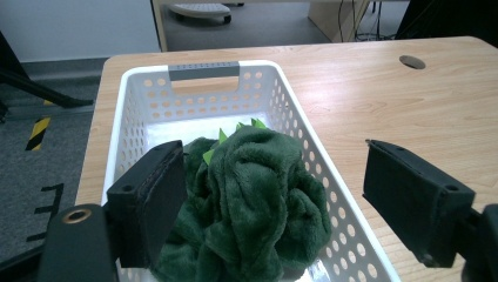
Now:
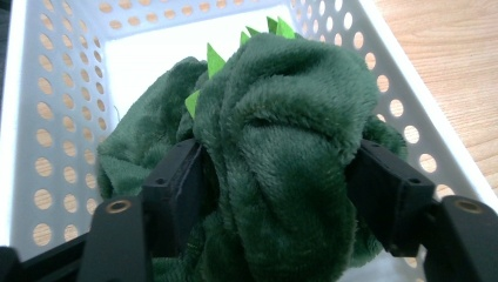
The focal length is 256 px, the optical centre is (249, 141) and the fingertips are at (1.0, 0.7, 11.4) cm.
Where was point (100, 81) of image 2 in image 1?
[142, 147]
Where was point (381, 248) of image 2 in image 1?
[314, 255]
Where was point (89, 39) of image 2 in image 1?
[140, 121]
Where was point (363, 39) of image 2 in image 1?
[302, 133]
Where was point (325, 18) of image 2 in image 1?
[285, 121]
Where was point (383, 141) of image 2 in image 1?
[311, 186]
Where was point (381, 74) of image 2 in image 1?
[310, 151]
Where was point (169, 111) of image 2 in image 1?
[190, 164]
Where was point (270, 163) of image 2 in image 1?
[246, 176]
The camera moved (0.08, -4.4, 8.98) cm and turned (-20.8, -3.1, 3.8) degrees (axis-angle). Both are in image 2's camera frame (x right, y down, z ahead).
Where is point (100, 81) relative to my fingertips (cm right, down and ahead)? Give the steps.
In image 1: (142, 147)
Lens distortion: small
Corrected for the turn = (142, 147) rotated by (20.8, 3.1, -3.8) degrees = (150, 59)
Disparity in x = 150 - 100 = 50 px
Pixels from centre = 150 - 249 = -99 px
Depth = (focal length * move right - pixels from centre * move ahead) / disparity = (256 * 0.08 - (-99) * 8.98) / 50 = (20.48 - (-889.02)) / 50 = 909.5 / 50 = 18.2 cm
Right of the camera = (x - centre x) * depth / focal length = (100 - 249) * 18.2 / 256 = -10.6 cm
Down from the camera = (y - centre y) * depth / focal length = (81 - 141) * 18.2 / 256 = -4.3 cm
From the fingertips = (right, down, depth) - fingertips = (-10.6, -4.3, 18.2) - (1.0, 0.7, 11.4) = (-11.6, -5.0, 6.8) cm
Between the fingers? no
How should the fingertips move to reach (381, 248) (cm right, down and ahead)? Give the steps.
In image 1: (314, 255)
Lens distortion: small
Corrected for the turn = (314, 255) rotated by (20.8, 3.1, -3.8) degrees = (327, 152)
Disparity in y = 152 - 248 = -96 px
Pixels from centre = 152 - 141 = 11 px
Depth = (focal length * move down - pixels from centre * move ahead) / disparity = (256 * (-4.4) - 11 * 8.98) / (-96) = (-1126.4 - 98.78) / (-96) = -1225.18 / (-96) = 12.8 cm
Right of the camera = (x - centre x) * depth / focal length = (381 - 249) * 12.8 / 256 = 6.6 cm
Down from the camera = (y - centre y) * depth / focal length = (248 - 141) * 12.8 / 256 = 5.4 cm
From the fingertips = (right, down, depth) - fingertips = (6.6, 5.4, 12.8) - (1.0, 0.7, 11.4) = (5.6, 4.7, 1.4) cm
Between the fingers? no
